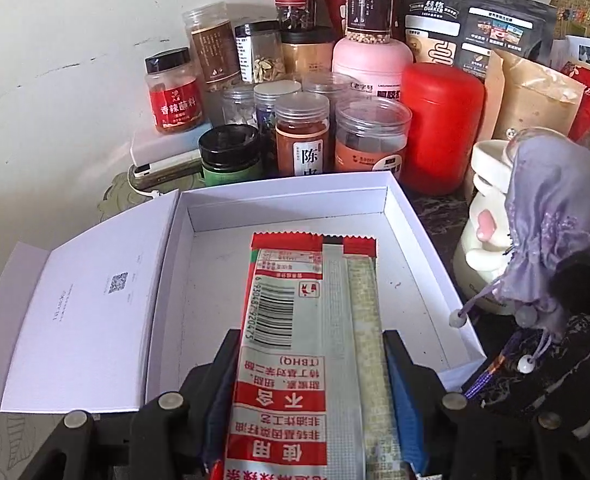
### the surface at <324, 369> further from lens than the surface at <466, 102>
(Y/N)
N

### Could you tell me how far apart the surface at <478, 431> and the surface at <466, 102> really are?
About 35.7cm.

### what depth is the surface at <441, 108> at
32.6cm from the camera.

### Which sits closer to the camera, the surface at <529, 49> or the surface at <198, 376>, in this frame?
Pretty sure it's the surface at <198, 376>.

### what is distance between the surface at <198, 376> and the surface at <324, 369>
Straight line: 4.0cm.

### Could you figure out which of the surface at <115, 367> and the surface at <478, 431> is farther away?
The farther one is the surface at <115, 367>.

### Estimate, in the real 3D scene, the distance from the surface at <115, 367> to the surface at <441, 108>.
Somewhere around 39.2cm.

